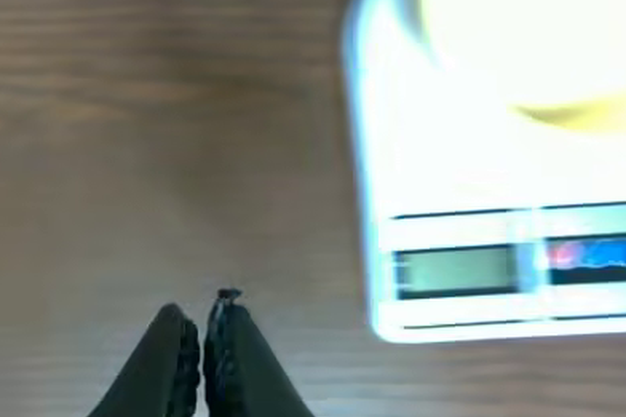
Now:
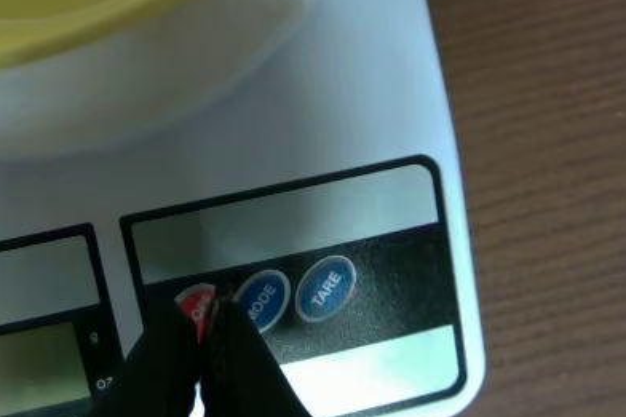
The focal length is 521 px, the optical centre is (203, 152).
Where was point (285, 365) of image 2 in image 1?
[606, 283]
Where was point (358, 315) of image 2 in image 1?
out of view
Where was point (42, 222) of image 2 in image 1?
[506, 203]
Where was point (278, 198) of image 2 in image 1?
[610, 208]
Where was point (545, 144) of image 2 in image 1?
out of view
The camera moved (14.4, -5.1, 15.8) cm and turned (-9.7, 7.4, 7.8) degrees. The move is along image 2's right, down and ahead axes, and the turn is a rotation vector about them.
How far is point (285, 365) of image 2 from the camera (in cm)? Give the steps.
Match in image 1: (606, 283)
Lens distortion: small
Corrected for the turn = (606, 283) rotated by (9.7, -7.4, -7.8) degrees = (508, 140)
Shift in y = 140 - 365 = -225 px
Pixels from centre = 140 - 152 = -12 px
Depth = (focal length * move down - pixels from centre * move ahead) / shift = (521 * (-5.1) - (-12) * 15.8) / (-225) = (-2657.1 - (-189.6)) / (-225) = -2467.5 / (-225) = 11.0 cm
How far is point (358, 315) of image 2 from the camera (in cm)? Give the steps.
Match in image 1: out of view, so can't triangulate
Estimated depth ~ 11.2 cm
